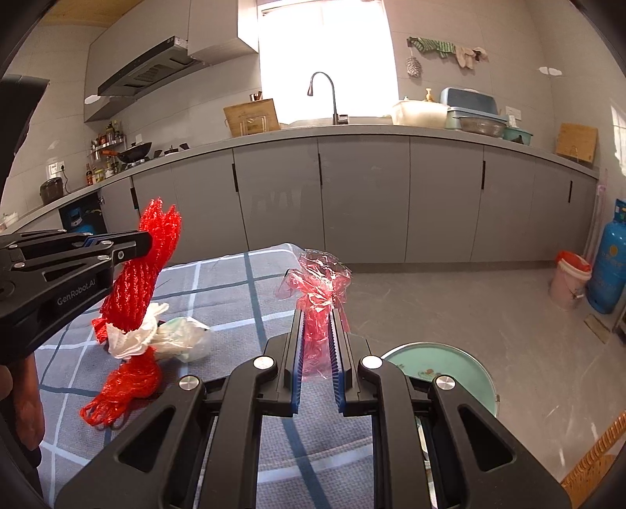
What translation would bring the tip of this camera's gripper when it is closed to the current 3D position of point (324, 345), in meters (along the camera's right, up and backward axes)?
(0.006, -0.017, -0.010)

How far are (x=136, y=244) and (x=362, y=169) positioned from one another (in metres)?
1.046

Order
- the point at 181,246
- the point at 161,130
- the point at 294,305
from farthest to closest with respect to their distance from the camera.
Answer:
the point at 161,130 → the point at 181,246 → the point at 294,305

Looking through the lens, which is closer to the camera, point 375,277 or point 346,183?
point 346,183

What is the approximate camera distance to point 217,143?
1.057 metres

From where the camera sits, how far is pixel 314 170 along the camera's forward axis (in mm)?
1073

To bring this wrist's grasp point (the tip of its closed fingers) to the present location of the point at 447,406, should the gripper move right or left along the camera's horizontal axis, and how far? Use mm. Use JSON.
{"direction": "right", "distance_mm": 36}

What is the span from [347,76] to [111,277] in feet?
5.664

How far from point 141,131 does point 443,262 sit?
2.613 metres

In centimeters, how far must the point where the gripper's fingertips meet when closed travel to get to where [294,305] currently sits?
21.4

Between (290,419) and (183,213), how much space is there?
138.7cm

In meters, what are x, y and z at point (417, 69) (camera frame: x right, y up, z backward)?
(0.693, 1.256, -1.140)

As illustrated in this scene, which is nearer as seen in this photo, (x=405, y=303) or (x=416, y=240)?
(x=405, y=303)

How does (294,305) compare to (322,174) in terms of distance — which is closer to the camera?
(294,305)

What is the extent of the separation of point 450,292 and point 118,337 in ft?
4.185

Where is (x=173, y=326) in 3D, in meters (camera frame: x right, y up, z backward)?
(-0.162, -0.080, -0.239)

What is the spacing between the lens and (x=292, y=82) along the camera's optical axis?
133.5cm

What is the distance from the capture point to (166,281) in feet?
1.349

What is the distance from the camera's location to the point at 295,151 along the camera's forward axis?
3.420 ft

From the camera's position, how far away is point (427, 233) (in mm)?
1132

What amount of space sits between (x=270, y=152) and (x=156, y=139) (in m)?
1.407

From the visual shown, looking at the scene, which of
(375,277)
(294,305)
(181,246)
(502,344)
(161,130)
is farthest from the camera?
(161,130)

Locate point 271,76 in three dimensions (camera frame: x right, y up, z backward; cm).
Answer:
(-29.7, 126.0, -132.8)

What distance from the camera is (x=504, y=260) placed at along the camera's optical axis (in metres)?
1.121

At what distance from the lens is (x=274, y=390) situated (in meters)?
0.068

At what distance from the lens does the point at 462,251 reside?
3.758ft

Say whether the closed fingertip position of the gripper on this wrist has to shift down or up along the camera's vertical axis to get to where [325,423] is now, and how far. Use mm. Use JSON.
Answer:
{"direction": "down", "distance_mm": 109}
